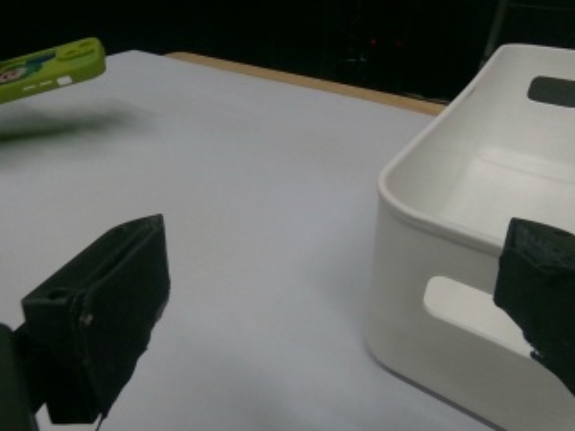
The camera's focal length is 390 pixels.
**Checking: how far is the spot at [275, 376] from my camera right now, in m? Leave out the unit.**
0.184

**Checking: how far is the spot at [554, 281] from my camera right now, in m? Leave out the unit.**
0.073

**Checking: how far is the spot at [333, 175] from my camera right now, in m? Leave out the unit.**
0.327

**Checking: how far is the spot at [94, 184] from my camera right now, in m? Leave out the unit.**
0.319

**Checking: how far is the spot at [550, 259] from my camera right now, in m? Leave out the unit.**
0.074

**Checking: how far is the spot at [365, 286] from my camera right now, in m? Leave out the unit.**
0.227

